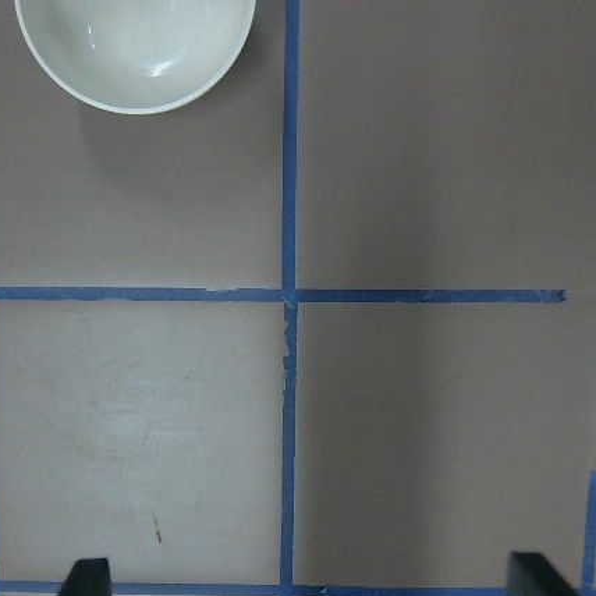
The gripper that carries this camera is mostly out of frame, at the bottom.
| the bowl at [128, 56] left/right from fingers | left: 11 centimeters |
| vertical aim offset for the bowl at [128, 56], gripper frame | up: 23 centimeters |
